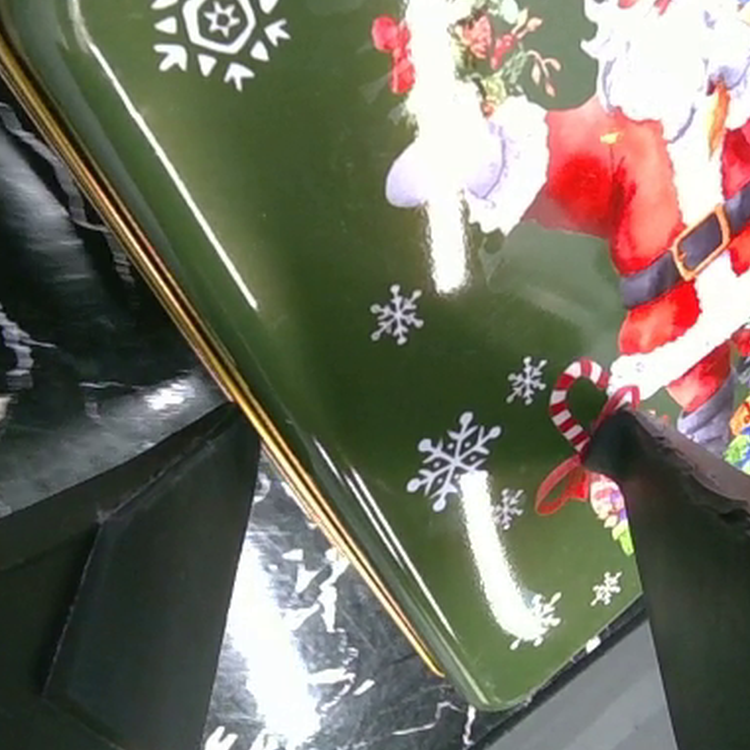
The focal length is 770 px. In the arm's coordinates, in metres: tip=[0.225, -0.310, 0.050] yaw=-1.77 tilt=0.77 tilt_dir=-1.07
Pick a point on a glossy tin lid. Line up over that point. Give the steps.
Glossy tin lid: at (475, 148)
Where the gripper would land: (439, 431)
Error right in the image ~ -0.010 m, ignoring height (the point only appears right of the landing spot because of the viewpoint)
Error up in the image ~ 0.058 m
Image right, in the arm's axes = (cos(yaw), sin(yaw)) = (cos(-1.77), sin(-1.77)) = (-0.198, -0.980)
Image up, in the arm's axes = (-sin(yaw), cos(yaw)) = (0.980, -0.198)
Move = error right * image right + error up * image up = -0.010 * (-0.198, -0.980) + 0.058 * (0.980, -0.198) = (0.059, -0.002) m
Goal = tip + move = (0.225, -0.310) + (0.059, -0.002) = (0.284, -0.312) m
Length of the move = sqrt(0.059**2 + (-0.002)**2) = 0.059 m
Lined up already (within 0.02 m)? 0.059 >= 0.02, so no
